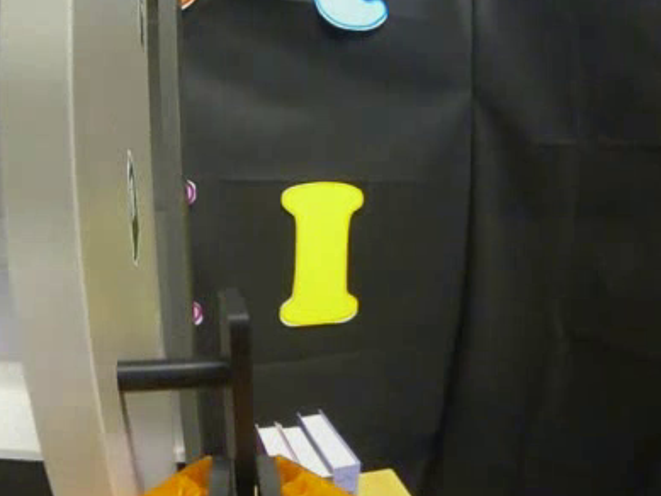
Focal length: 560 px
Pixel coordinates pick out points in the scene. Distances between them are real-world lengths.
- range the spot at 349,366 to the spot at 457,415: 313 mm
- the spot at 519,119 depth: 1016 mm
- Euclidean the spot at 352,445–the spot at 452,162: 740 mm
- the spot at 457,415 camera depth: 1216 mm
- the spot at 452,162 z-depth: 1121 mm
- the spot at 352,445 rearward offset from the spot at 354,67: 170 mm
